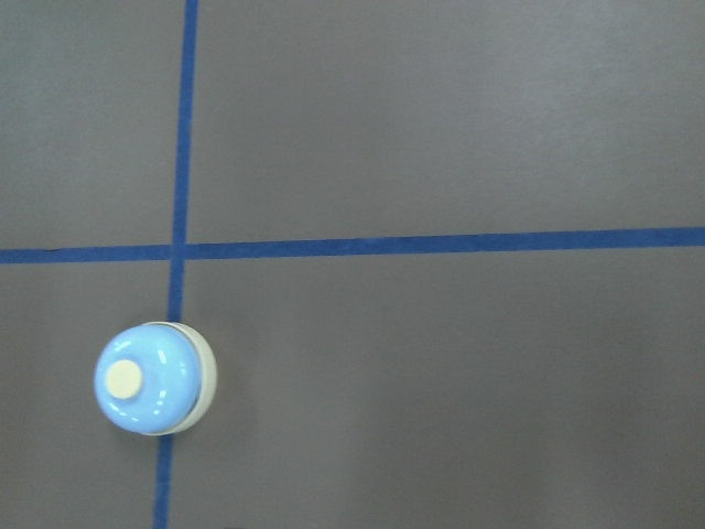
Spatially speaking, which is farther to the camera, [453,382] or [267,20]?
[267,20]

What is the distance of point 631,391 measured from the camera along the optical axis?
246 millimetres

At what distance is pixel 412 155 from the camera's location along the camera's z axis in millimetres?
290

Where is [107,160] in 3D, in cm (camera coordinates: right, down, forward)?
(-15.8, -6.6, 32.8)

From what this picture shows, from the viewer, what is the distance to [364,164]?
0.294 metres

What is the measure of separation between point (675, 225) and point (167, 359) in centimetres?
26.5

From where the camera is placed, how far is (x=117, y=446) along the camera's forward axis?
298 millimetres

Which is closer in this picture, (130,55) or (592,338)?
(592,338)

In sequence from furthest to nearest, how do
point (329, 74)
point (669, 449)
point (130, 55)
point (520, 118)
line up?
point (130, 55), point (329, 74), point (520, 118), point (669, 449)

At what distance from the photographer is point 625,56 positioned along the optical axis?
27.7 cm

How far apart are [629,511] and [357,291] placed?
168mm

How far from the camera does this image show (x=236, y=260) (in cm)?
30.0

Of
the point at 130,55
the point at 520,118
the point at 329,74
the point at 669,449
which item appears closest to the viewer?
the point at 669,449

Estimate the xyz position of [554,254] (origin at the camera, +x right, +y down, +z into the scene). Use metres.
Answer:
(0.105, -0.005, 0.265)

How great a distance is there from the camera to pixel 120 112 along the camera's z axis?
33.1cm

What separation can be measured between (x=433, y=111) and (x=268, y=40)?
0.115 metres

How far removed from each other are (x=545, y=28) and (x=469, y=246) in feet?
0.440

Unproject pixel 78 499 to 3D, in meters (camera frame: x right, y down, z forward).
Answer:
(-0.160, 0.139, 0.296)

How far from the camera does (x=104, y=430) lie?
0.986 ft

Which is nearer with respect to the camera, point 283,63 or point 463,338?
point 463,338

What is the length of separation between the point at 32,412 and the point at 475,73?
1.102 feet

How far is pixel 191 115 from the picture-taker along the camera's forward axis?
319 mm

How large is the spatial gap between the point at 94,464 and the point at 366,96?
0.270m
